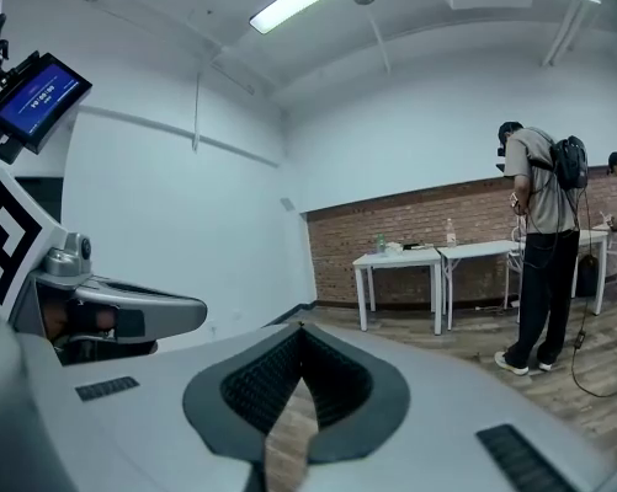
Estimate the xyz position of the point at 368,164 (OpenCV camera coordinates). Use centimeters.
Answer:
(73.7, -97.8, 206.4)

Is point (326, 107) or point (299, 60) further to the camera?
point (326, 107)

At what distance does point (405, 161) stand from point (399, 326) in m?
1.806

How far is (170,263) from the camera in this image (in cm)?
124.0

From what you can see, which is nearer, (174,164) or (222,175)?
(174,164)

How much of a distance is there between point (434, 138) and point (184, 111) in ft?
8.517

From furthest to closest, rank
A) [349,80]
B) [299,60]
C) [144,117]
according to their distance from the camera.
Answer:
[349,80]
[299,60]
[144,117]

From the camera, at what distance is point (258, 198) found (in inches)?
83.61

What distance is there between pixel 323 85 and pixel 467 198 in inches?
93.49

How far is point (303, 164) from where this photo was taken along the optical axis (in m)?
2.491

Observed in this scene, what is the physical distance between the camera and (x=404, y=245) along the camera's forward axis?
207.9cm

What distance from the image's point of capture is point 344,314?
93.20 inches

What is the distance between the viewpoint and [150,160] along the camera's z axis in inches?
42.80

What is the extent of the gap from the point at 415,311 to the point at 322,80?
324.8 centimetres

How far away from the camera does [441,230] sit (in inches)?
73.59

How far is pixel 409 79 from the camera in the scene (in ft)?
5.337

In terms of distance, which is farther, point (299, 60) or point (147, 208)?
point (299, 60)

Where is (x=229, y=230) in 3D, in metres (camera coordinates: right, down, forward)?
(-0.787, -0.147, 1.757)

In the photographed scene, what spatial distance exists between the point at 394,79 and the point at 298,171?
1810mm

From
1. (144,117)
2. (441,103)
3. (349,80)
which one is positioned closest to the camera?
(144,117)

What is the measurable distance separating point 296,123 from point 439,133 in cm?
195.6

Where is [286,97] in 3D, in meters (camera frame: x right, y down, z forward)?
(-0.312, -2.195, 2.257)

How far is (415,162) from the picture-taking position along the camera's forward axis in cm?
180.4
